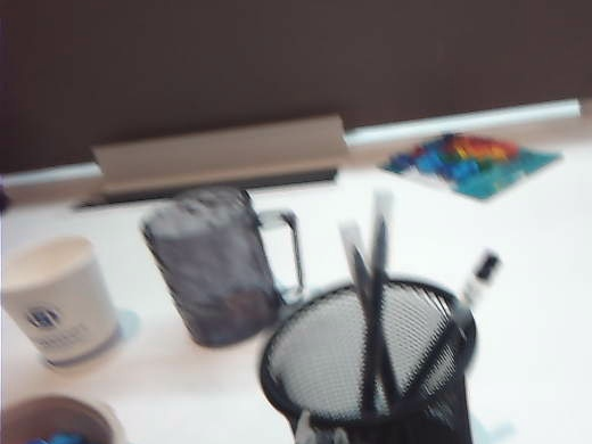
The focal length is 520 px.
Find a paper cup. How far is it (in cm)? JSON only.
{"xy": [57, 299], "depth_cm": 35.0}
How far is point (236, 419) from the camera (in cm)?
31.9
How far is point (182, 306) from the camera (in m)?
0.371
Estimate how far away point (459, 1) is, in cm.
62.5
